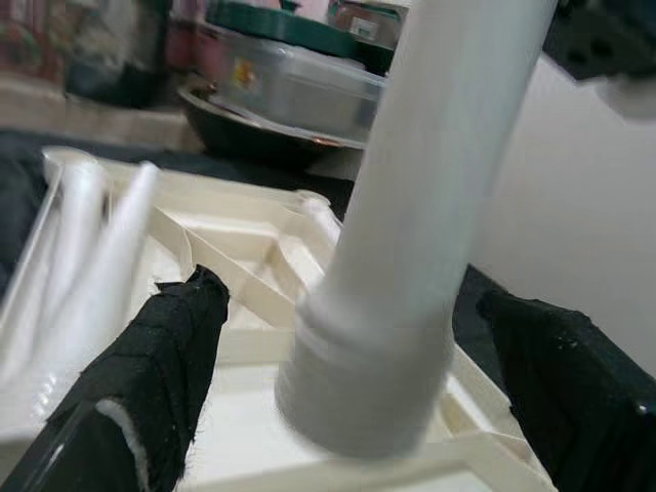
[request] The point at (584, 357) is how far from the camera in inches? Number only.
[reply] 2.8
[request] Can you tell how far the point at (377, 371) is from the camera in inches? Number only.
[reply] 3.8
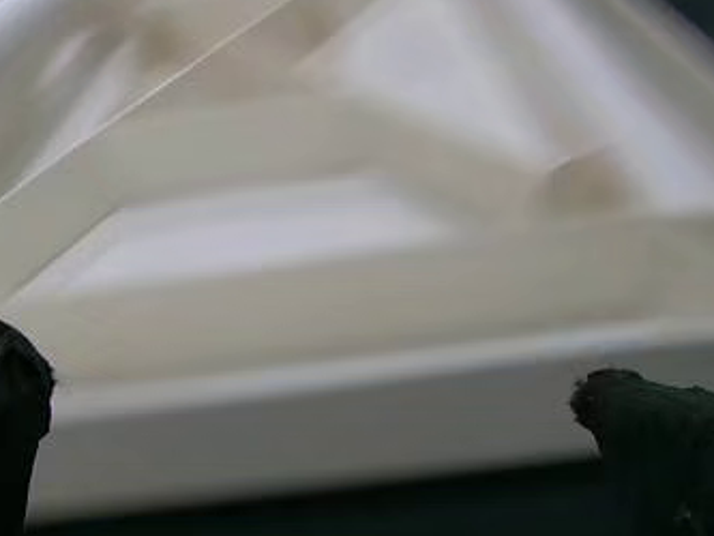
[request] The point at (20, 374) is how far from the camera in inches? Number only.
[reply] 3.6
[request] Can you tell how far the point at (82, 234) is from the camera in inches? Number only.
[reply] 11.6
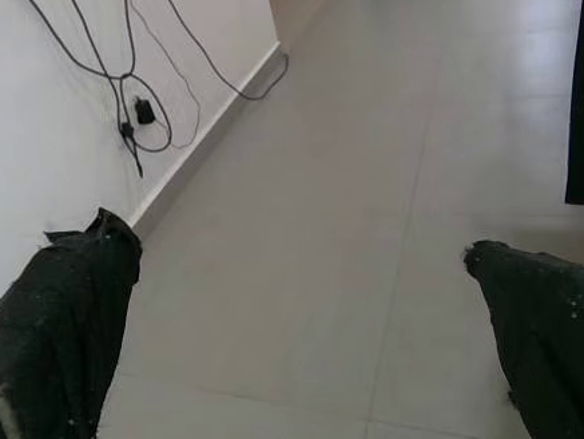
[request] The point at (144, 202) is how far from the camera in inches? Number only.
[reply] 58.2
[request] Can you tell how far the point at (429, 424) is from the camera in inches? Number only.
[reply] 36.1
